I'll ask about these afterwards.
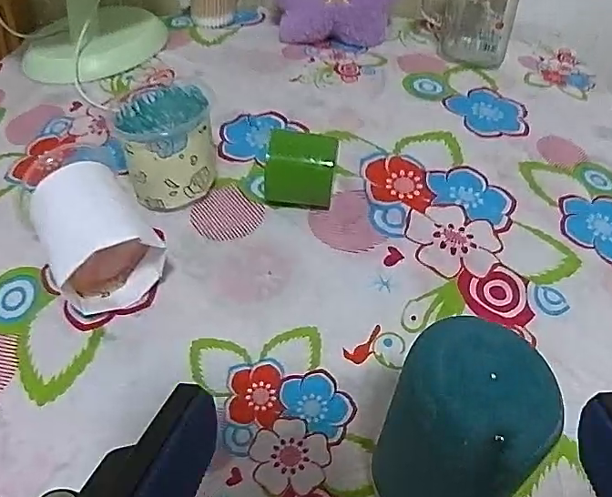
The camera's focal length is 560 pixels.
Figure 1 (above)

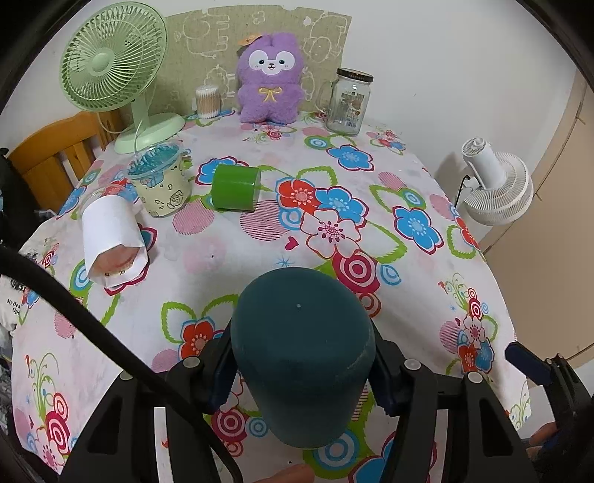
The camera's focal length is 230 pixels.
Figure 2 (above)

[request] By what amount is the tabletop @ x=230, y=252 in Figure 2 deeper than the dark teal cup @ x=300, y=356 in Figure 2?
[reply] 154 millimetres
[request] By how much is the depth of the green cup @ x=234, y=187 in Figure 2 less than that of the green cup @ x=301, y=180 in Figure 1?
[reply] 155 millimetres
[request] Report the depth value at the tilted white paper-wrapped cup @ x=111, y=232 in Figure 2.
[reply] 150 millimetres
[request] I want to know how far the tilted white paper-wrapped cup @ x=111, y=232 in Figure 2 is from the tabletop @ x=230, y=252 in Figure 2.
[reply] 123 millimetres
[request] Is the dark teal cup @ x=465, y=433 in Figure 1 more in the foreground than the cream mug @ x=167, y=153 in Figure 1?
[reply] Yep
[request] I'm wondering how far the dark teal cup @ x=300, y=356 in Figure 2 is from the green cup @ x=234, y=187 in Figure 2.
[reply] 200 millimetres
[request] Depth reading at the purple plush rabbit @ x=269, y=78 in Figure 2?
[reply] 338 millimetres
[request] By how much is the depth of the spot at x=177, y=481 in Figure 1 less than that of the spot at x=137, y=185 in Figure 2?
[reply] 95 millimetres
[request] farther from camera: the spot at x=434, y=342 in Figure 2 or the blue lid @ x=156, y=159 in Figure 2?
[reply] The blue lid @ x=156, y=159 in Figure 2
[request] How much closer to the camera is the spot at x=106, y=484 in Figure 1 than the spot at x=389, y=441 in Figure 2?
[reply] 50 millimetres
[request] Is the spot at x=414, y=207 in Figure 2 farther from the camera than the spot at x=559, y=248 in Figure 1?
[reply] Nope
